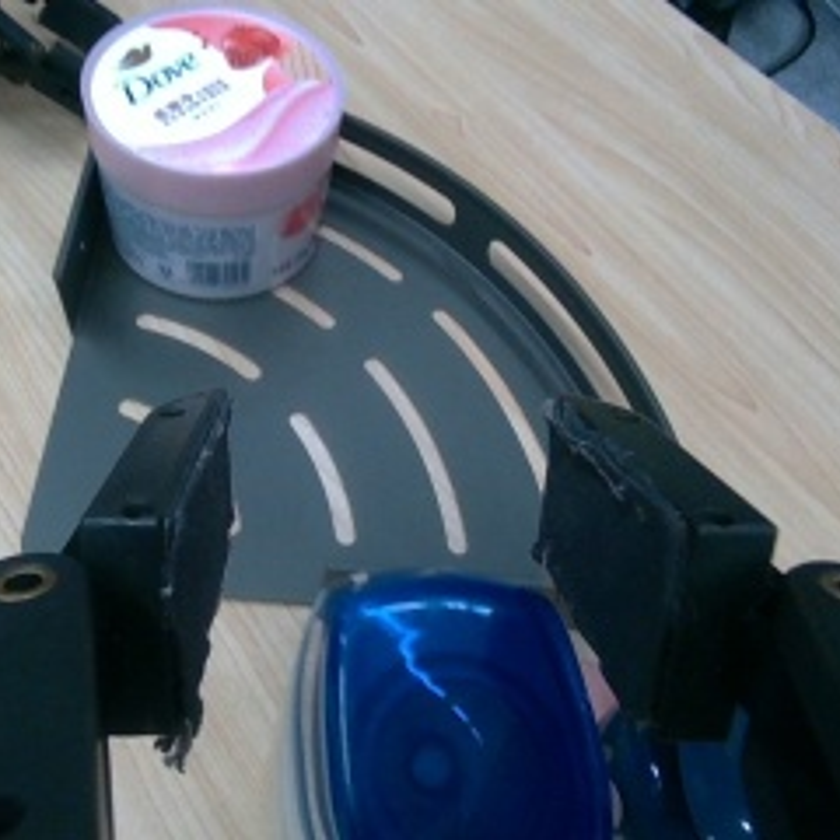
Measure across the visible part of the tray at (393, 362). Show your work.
Real size ~ 22.2 cm
Edges: (70, 330), (654, 401)
Size in pixels = sqrt((654 - 70)**2 + (401 - 330)**2) = 588 px
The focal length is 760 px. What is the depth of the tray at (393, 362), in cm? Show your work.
Depth = focal length * real size / size in pixels = 760 * 22.2 / 588 = 28.7 cm
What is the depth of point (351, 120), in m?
0.324
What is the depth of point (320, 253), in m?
0.334
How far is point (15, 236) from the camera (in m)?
0.325
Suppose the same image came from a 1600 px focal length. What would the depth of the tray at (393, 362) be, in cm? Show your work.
Depth = focal length * real size / size in pixels = 1600 * 22.2 / 588 = 60.4 cm
